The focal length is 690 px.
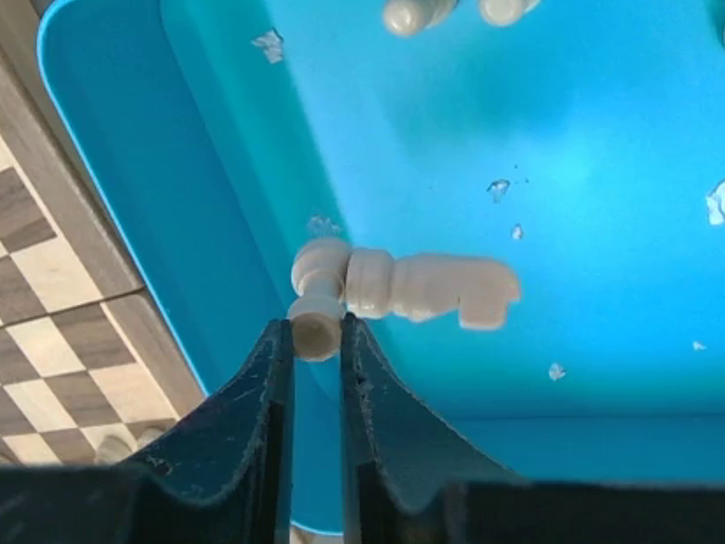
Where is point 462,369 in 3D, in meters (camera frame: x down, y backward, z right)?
(0.035, -0.250, 0.036)

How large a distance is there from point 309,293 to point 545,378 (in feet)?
0.391

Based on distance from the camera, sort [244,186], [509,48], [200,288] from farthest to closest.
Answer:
[244,186] > [200,288] > [509,48]

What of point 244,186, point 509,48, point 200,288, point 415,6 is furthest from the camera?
point 244,186

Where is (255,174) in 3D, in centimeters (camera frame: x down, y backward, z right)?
(-3.4, -23.4, -3.7)

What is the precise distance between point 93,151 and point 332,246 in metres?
0.072

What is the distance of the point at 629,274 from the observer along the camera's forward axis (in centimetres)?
20.9

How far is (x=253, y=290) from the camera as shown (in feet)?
0.806

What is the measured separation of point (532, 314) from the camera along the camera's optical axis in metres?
0.228

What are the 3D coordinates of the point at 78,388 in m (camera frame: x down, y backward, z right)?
(0.051, -0.296, -0.124)

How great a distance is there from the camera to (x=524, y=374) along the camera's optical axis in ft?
0.793

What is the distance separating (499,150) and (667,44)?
0.170 feet

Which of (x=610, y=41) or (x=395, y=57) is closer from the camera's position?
(x=610, y=41)

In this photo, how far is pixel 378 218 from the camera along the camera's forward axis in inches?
8.95

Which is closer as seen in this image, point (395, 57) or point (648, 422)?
point (395, 57)

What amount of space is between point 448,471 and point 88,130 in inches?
5.78

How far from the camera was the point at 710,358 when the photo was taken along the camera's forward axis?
0.705 feet

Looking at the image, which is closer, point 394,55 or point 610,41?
point 610,41

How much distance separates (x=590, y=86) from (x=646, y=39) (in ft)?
0.058

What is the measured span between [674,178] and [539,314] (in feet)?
0.202

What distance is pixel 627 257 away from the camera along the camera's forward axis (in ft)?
0.676

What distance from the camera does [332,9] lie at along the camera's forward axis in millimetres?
194

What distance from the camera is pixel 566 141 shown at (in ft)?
0.634
